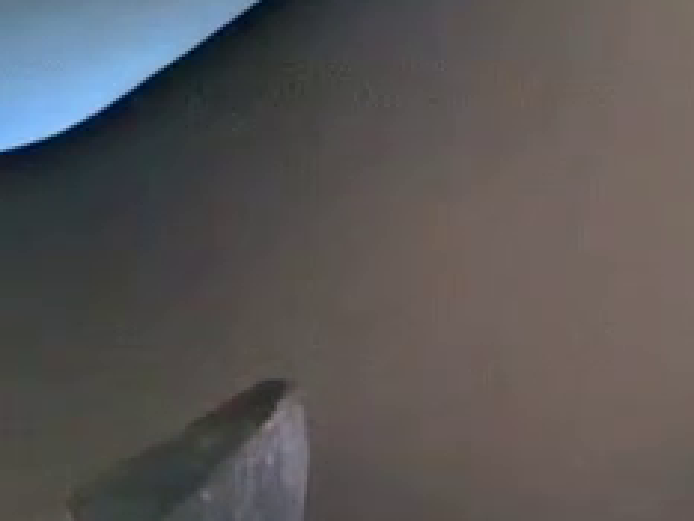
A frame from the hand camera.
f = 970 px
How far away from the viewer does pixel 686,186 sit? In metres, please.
Pixel 686,186 sits 0.142 metres from the camera.
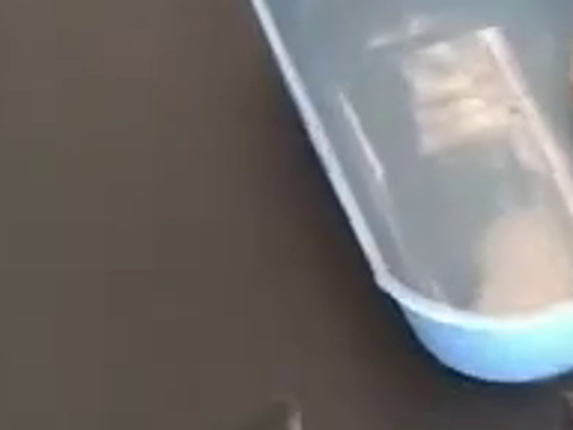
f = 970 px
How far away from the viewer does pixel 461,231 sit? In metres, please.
Pixel 461,231 sits 0.311 metres from the camera.
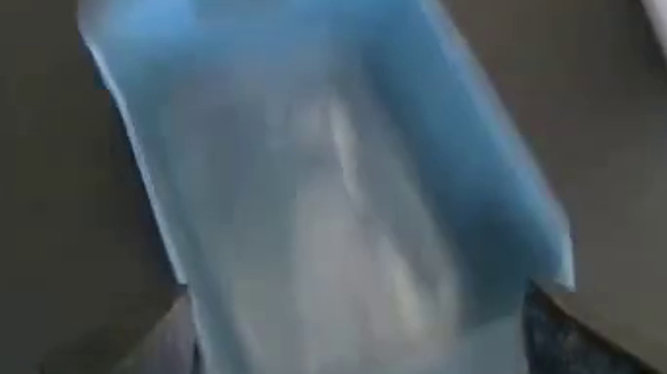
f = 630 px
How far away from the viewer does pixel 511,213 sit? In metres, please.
Pixel 511,213 sits 0.272 metres from the camera.
